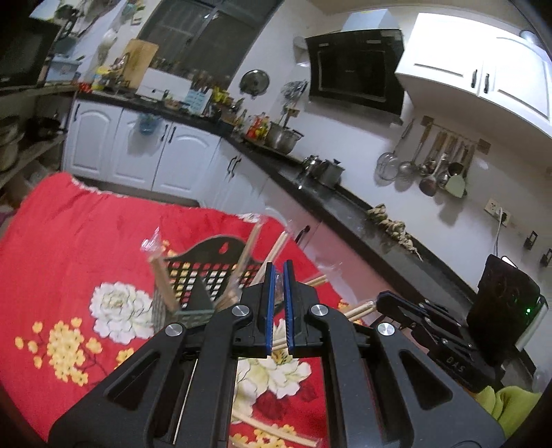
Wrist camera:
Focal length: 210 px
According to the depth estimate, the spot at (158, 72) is 140cm from the camera.
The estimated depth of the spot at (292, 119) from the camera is 184cm.
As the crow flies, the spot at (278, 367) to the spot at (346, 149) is 135cm.
